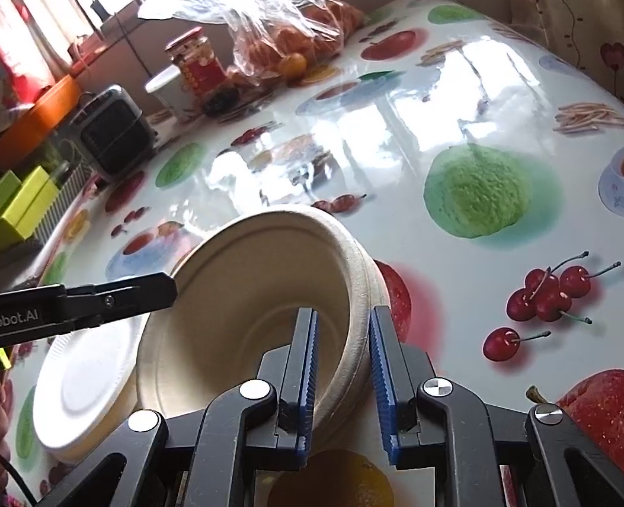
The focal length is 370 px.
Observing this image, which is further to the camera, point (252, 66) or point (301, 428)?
point (252, 66)

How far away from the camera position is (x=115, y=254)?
386 millimetres

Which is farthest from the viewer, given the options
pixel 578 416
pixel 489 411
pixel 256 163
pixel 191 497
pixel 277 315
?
pixel 256 163

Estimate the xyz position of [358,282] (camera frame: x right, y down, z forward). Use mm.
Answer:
(17, 10, 131)

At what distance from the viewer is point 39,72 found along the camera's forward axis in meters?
0.63

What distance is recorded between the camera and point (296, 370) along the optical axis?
8.9 cm

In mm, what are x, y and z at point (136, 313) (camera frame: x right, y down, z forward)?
(-85, 30, 159)

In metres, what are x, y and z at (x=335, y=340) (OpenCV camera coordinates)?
(0.011, 0.042, 0.170)

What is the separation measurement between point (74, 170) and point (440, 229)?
30.08 inches

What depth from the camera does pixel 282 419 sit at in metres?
0.08

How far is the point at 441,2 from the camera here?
445 mm

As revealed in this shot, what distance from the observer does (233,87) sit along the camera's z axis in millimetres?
513

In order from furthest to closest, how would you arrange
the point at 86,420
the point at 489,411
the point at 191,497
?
the point at 86,420 > the point at 489,411 > the point at 191,497

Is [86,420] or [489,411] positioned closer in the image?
[489,411]

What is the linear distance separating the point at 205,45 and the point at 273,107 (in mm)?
155

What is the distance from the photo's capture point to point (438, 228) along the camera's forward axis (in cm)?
21.8

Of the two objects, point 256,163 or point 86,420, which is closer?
point 86,420

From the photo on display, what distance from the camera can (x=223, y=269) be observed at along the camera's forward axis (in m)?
0.20

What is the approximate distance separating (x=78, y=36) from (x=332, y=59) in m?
0.72

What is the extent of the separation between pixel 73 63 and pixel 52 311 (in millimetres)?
945

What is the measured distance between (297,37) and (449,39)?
212 mm

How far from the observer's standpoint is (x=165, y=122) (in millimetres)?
636

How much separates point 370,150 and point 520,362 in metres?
0.21
